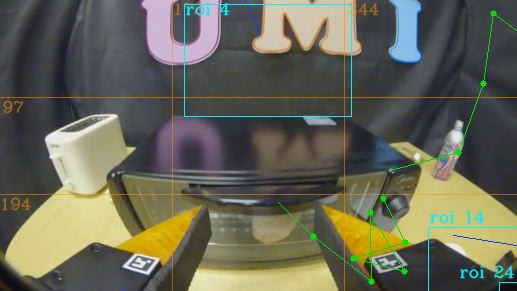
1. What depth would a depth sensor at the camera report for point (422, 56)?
591 mm.
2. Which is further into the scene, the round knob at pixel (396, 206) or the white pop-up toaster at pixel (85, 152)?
The white pop-up toaster.
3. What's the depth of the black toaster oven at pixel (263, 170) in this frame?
202 mm.
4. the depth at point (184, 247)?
95 mm.
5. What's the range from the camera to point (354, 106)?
679 mm.
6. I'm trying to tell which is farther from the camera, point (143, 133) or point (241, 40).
Point (143, 133).
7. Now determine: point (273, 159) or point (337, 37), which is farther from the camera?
Point (337, 37).
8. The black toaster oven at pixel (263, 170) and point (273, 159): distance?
28 mm.
